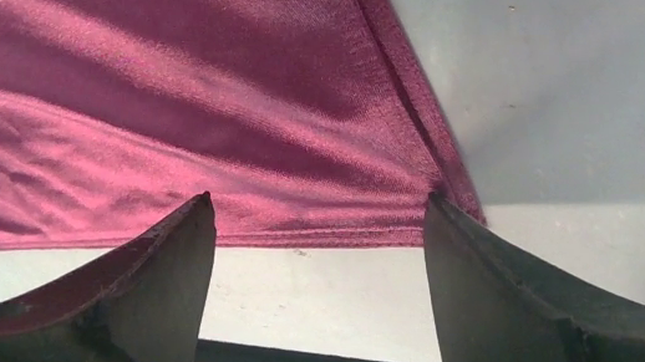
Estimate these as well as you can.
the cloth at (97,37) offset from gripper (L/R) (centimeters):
6.5 left
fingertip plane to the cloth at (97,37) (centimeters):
4.2
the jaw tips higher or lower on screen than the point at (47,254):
higher
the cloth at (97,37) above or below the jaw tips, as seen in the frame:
above
